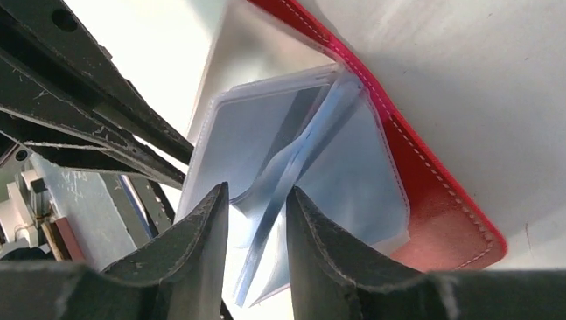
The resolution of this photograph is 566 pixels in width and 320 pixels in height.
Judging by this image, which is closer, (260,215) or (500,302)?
(500,302)

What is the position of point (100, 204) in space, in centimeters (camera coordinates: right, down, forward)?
(-24.5, 5.9, 49.1)

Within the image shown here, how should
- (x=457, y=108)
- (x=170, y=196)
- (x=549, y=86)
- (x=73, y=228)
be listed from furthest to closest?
(x=73, y=228)
(x=170, y=196)
(x=457, y=108)
(x=549, y=86)

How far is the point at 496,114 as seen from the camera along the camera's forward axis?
4.91 inches

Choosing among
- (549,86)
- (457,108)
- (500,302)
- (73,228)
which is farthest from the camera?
(73,228)

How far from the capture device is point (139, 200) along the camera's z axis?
1.260 ft

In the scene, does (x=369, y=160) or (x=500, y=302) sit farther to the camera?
(x=369, y=160)

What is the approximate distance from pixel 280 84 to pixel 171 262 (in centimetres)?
8.4

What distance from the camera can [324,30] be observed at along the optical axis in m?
0.158

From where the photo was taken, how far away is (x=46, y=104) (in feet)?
0.434

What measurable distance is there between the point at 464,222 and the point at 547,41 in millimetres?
65

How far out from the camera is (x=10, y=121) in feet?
0.512

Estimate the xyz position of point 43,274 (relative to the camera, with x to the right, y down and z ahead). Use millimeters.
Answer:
(-21, 10, 32)

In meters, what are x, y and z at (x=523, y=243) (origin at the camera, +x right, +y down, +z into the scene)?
(0.081, 0.028, 0.133)

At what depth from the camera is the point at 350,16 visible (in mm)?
149

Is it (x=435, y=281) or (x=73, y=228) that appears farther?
(x=73, y=228)

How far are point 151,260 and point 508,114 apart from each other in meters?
0.114

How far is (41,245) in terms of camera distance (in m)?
1.020

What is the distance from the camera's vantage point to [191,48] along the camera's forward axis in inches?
9.15

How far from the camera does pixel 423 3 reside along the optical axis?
128 mm

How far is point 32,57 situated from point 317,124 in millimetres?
114

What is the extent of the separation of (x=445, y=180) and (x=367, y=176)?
29 millimetres

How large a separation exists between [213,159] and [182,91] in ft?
0.446
